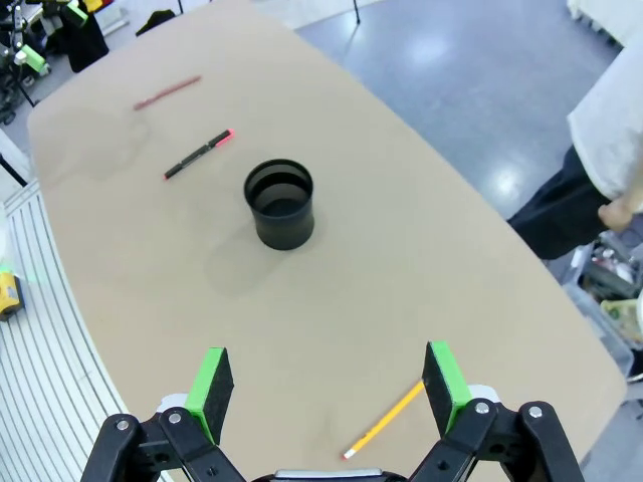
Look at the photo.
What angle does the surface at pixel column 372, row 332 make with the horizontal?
0°
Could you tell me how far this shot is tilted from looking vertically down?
23°
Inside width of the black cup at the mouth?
0.08 meters
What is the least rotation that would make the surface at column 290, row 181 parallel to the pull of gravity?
6°
